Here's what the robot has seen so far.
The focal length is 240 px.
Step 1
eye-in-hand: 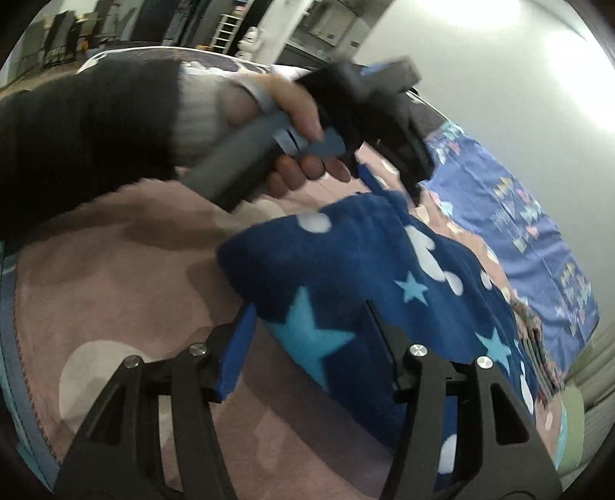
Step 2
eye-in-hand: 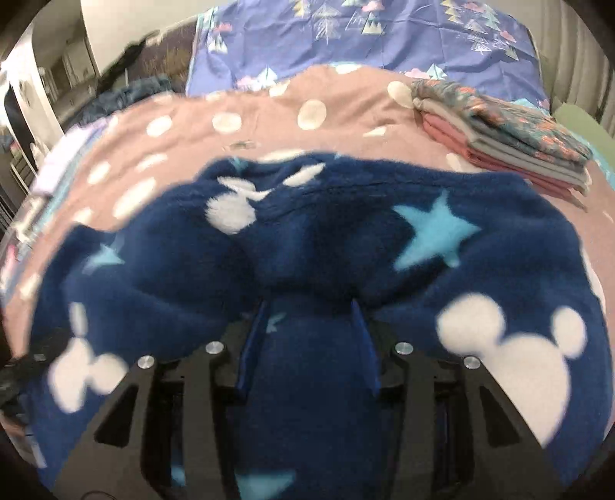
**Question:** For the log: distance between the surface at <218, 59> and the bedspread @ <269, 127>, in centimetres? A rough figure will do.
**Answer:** 57

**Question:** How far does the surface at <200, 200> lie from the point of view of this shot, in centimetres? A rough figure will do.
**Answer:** 14

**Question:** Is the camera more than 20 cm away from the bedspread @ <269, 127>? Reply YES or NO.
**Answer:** YES

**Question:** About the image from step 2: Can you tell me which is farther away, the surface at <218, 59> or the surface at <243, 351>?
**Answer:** surface at <218, 59>

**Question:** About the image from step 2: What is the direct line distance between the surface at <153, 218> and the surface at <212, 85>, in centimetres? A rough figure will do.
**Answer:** 80

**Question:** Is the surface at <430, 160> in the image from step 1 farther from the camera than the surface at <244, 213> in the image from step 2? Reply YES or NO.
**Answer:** YES

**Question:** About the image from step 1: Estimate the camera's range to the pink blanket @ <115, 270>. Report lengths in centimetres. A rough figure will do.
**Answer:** 12

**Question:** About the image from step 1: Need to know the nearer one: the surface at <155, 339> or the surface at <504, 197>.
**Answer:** surface at <155, 339>

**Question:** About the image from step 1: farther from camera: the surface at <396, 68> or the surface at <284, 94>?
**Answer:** surface at <396, 68>

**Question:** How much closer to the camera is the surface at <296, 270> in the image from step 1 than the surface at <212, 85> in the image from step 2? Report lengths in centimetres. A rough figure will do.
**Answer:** 52

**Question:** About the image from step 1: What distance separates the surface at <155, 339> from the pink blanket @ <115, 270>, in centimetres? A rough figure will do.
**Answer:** 6

